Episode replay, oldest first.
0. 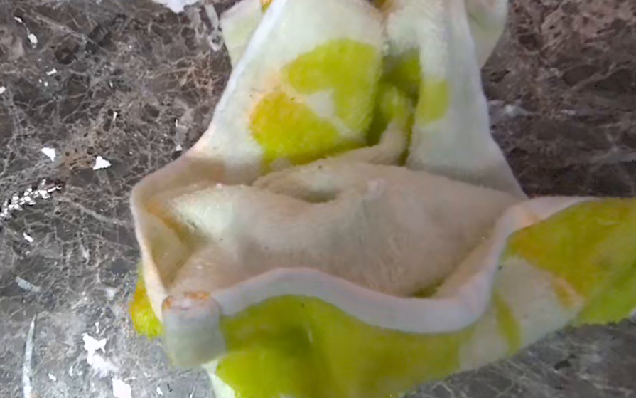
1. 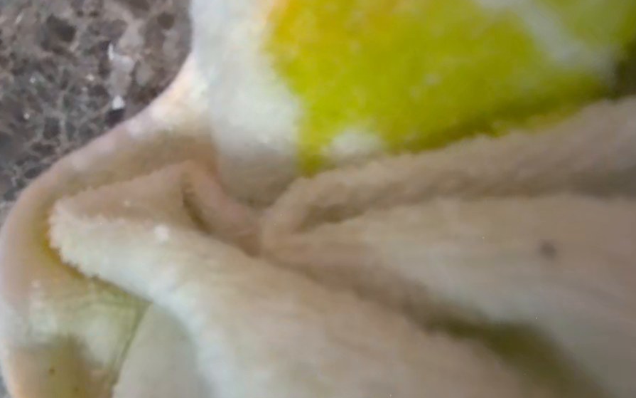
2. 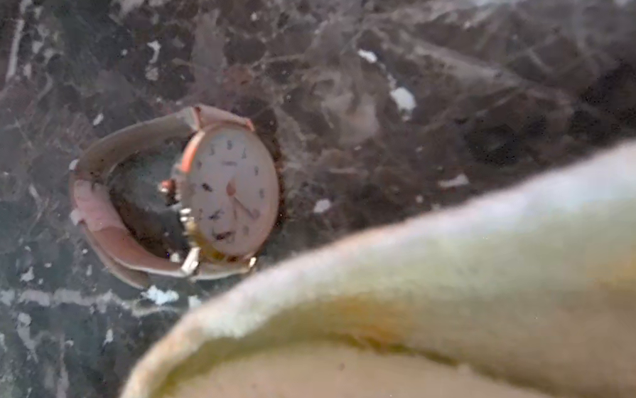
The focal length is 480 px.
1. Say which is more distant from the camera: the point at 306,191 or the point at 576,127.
The point at 306,191.
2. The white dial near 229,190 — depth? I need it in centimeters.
11.1 cm.
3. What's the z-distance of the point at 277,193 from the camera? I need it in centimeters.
12.4 cm.
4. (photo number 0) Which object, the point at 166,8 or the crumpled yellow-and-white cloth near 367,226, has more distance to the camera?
The point at 166,8.
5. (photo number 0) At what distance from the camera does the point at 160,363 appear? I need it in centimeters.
20.5 cm.
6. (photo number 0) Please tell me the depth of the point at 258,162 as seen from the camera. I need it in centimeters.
17.1 cm.
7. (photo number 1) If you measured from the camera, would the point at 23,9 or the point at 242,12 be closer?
The point at 242,12.
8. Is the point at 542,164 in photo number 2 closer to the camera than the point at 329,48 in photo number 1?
No.
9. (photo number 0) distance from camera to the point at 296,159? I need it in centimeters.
17.0 cm.
